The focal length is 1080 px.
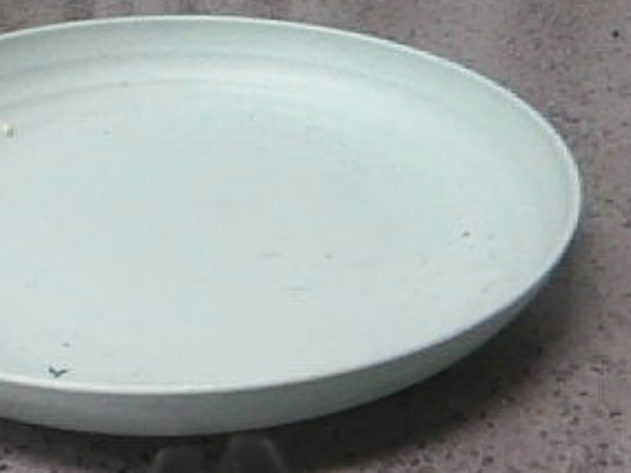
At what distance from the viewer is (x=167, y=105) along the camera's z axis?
0.357 meters

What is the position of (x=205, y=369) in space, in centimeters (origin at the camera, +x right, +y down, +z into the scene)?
(-2.5, 3.0, 24.1)

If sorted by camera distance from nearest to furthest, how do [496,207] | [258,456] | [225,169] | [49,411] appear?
[258,456]
[49,411]
[496,207]
[225,169]

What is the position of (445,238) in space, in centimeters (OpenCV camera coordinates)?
(3.4, 0.1, 29.3)

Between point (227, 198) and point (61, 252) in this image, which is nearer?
point (61, 252)

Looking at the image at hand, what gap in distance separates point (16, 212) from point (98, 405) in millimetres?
114

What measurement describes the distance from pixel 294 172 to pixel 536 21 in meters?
0.183

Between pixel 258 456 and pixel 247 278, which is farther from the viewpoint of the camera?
pixel 247 278

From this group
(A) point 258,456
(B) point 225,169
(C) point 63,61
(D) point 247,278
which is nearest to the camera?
(A) point 258,456

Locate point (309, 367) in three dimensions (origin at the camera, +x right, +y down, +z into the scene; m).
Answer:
(-0.001, 0.029, 0.244)

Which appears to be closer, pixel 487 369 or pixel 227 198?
pixel 487 369

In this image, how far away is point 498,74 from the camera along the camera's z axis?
0.408m

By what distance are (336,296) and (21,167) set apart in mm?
111

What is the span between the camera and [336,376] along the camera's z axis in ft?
0.664

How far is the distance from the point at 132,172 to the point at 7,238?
0.161 ft

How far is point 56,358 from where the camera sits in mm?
241

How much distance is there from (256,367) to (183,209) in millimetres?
74

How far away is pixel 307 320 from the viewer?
10.18 inches

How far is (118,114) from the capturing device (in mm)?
351

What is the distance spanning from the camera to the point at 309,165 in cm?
32.6

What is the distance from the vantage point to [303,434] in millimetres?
229

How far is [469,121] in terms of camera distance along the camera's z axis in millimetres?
325

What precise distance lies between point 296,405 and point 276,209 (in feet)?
0.344
